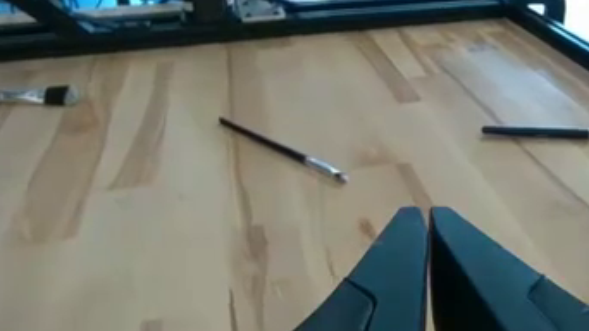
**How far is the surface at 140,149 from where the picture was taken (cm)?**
Roughly 44.8 centimetres from the viewpoint.

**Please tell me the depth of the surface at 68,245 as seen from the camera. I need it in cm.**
35.4 centimetres, roughly.

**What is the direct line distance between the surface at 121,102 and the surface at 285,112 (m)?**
About 0.149 metres.

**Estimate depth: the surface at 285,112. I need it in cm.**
48.3 centimetres or so.

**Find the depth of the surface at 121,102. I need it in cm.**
52.2 centimetres.

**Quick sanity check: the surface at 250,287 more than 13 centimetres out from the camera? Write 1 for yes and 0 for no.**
1

